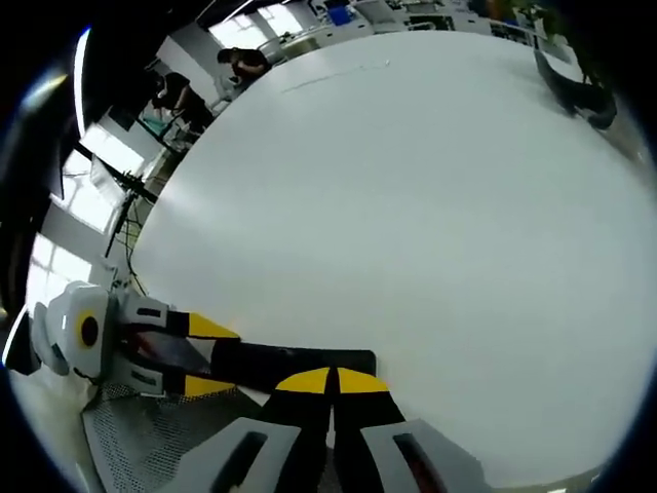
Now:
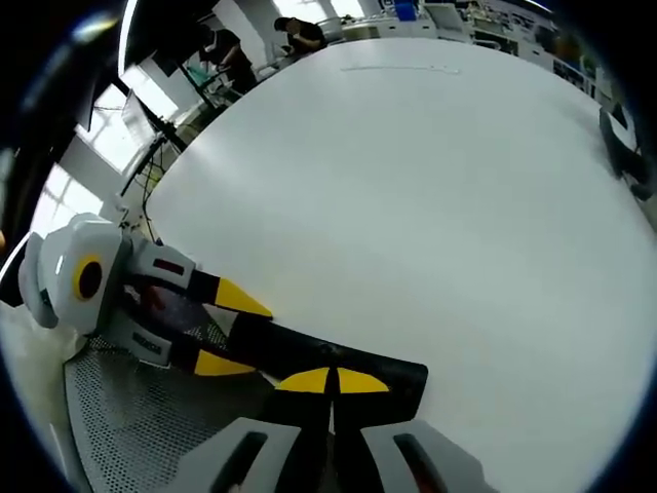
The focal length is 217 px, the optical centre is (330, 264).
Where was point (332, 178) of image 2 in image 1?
[283, 199]
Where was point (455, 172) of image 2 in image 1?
[395, 161]
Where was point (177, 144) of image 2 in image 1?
[148, 197]
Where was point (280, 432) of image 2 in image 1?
on the gripper
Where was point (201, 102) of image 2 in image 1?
[164, 149]
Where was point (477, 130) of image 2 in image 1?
[414, 114]
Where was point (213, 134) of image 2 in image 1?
[178, 179]
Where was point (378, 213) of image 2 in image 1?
[327, 221]
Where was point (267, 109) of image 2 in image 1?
[222, 146]
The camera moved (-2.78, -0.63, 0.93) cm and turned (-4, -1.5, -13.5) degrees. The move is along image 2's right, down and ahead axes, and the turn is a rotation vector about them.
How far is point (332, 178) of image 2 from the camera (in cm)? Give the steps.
In image 1: (283, 199)
Lens distortion: small
With the camera's turn undone = (283, 199) rotated by (4, 1.5, 13.5) degrees = (306, 174)
Parallax in x = 306 − 332 = -26 px
Pixels from centre = 306 − 330 = -24 px
Depth = (focal length × move right − pixels from centre × move ahead) / parallax = (217 × (-2.78) − (-24) × 0.93) / (-26) = (-603.26 − (-22.32)) / (-26) = -580.94 / (-26) = 22.3 cm
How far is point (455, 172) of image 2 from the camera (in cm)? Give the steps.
In image 1: (395, 161)
Lens distortion: too large to triangulate
Depth ≈ 16.7 cm
